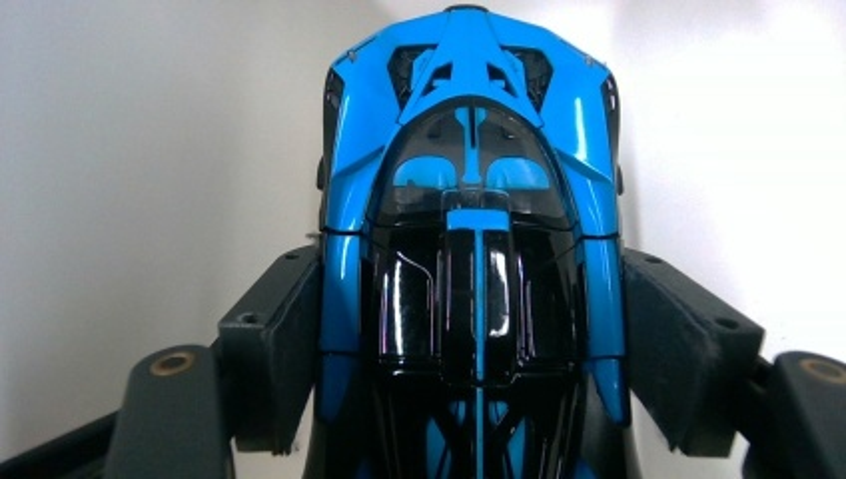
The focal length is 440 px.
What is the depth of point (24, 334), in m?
0.213
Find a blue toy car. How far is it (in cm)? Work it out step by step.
Position in the image: (467, 174)
Edge pixels: (322, 240), (620, 244)
Size in the image = sqrt((620 - 322)^2 + (244 - 240)^2) = 298 px
Actual size: about 6.0 cm
Depth = focal length * actual size / size in the image = 440 * 6.0 / 298 = 8.9 cm
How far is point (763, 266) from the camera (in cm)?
15.2
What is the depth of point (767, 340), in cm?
15.1
